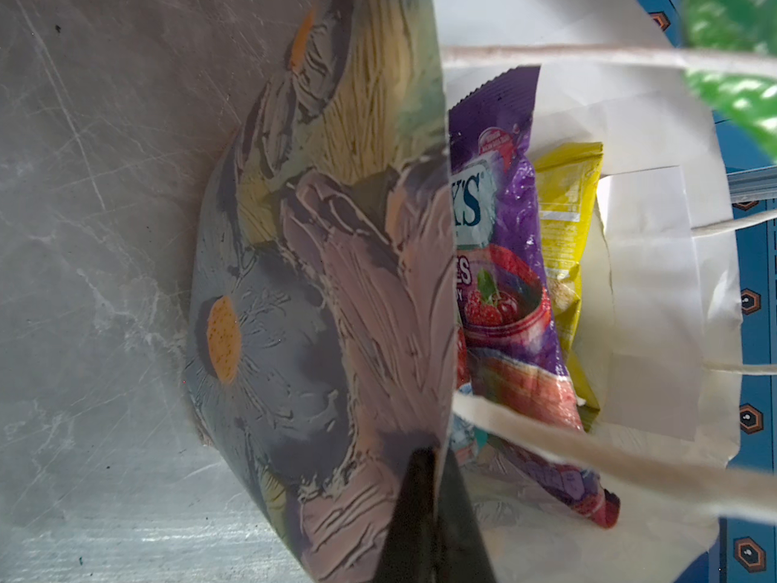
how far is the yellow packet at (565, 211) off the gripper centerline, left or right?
7.3 centimetres right
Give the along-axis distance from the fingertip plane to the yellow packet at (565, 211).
~15.0 centimetres
